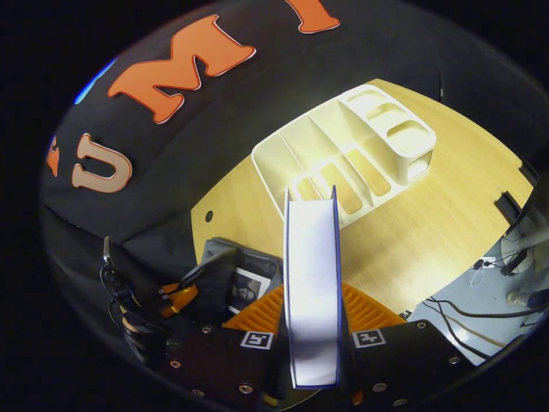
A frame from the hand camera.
Question: For the shelf at pixel column 347, row 154 and the book at pixel column 311, row 286, whose distance to the camera is larger?
Answer: the shelf

Question: So how far away from us is the bag at pixel column 234, row 276 in this picture in cm?
Answer: approximately 48.5 cm

Question: hey which is further back, pixel column 275, row 265 or pixel column 438, row 237
Answer: pixel column 275, row 265

Question: How far off is the table at pixel column 427, row 229 from whoever took this picture in cm?
Answer: approximately 26.5 cm

Question: What's the camera depth reading for pixel column 172, row 301 in cm?
Answer: approximately 26.7 cm

Question: Pixel column 382, row 315 vs pixel column 449, row 217, which is nearer the lens?
Answer: pixel column 382, row 315

Question: Distance from camera: which is greater, pixel column 292, row 173 or pixel column 246, row 337?
Answer: pixel column 292, row 173

